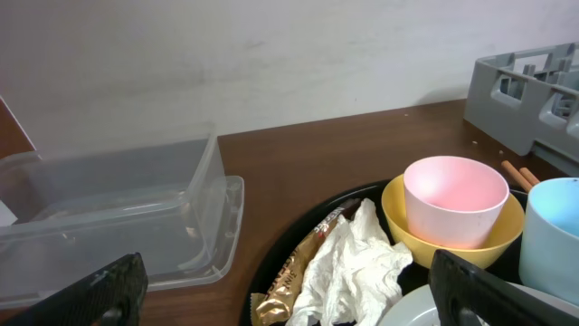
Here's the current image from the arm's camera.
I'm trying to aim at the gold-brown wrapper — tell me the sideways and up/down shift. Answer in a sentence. The planar move that aligns the end effector with the gold-brown wrapper is 1.5 cm to the left and 13.3 cm down.
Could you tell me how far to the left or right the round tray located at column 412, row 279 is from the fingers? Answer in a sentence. Compared with the fingertips, the round tray sits off to the side by 11.3 cm to the right.
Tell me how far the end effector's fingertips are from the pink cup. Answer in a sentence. The distance from the fingertips to the pink cup is 22.7 cm.
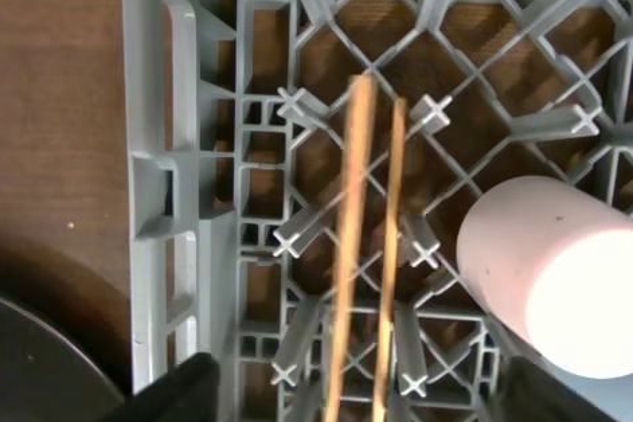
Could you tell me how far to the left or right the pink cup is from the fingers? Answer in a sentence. Compared with the fingertips, the pink cup sits off to the side by 7.3 cm to the right.
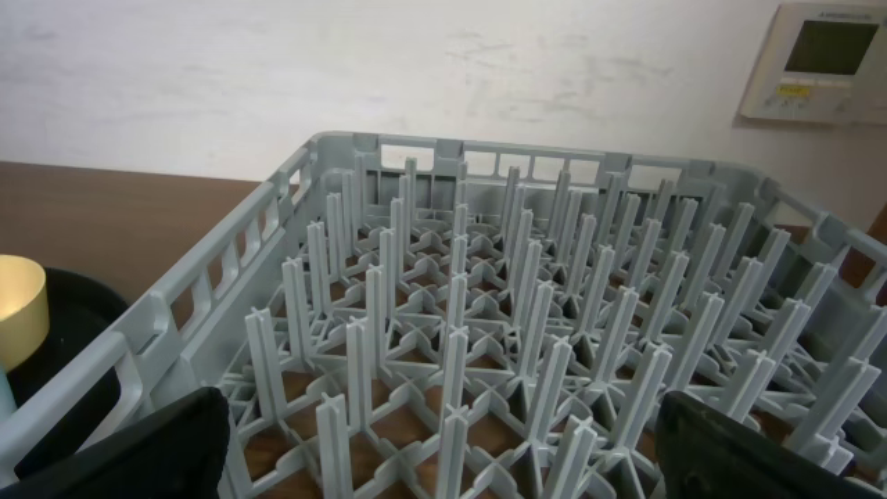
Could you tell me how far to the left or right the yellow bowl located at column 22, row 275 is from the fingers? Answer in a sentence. Compared with the fingertips, the yellow bowl sits off to the side by 31.0 cm to the left.
